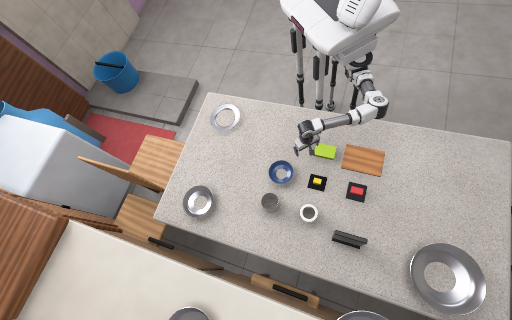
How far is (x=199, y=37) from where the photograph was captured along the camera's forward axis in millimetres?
3295

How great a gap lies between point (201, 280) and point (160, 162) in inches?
45.91

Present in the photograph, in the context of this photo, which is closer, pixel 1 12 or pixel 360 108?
pixel 360 108

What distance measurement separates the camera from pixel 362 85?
4.399 feet

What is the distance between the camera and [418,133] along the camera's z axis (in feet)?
4.962

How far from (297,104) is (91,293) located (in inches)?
87.25

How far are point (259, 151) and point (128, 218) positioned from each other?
1.178 meters

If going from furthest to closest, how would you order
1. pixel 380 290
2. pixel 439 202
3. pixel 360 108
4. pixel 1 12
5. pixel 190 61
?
pixel 190 61
pixel 1 12
pixel 439 202
pixel 380 290
pixel 360 108

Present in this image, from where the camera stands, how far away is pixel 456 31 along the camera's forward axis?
101.99 inches

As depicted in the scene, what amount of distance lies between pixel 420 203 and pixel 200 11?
3.470 metres

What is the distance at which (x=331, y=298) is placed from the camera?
195.1cm

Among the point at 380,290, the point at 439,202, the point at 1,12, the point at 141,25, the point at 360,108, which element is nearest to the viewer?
the point at 360,108

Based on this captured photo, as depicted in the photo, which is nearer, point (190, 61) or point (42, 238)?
point (42, 238)

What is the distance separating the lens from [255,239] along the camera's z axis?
1.472 metres

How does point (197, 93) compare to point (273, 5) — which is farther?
point (273, 5)

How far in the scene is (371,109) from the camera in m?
1.166

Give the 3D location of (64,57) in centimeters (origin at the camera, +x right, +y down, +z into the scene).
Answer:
(-210.6, -112.7, 284.2)

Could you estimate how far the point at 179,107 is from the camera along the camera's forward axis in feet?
9.242

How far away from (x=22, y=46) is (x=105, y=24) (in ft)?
3.169

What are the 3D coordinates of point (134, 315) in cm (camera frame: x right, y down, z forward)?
(-59.4, 76.0, 126.3)

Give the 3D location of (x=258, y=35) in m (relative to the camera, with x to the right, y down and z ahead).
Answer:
(0.030, -1.496, 3.105)

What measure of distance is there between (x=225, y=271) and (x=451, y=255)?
4.797 feet

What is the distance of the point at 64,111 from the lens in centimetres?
284.8
